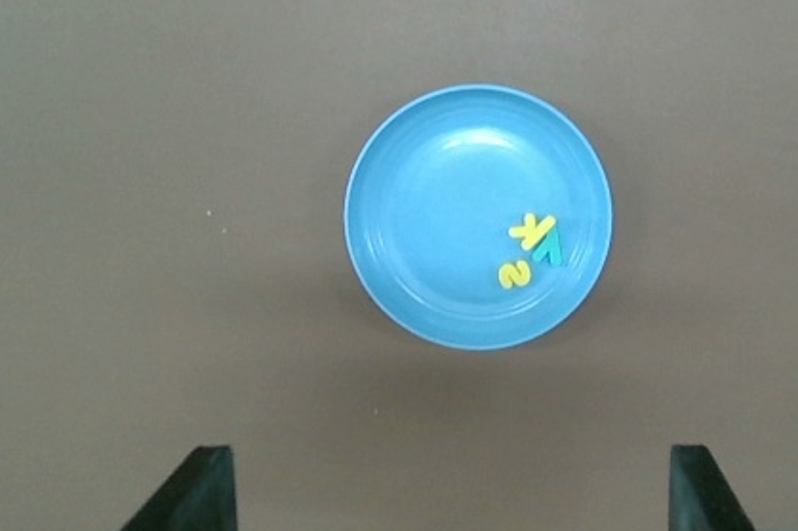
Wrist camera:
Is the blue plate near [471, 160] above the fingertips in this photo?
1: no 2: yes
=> 2
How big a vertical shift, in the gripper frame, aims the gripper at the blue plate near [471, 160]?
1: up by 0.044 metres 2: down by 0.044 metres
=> 1
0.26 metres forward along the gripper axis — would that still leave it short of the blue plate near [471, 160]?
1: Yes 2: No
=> 1
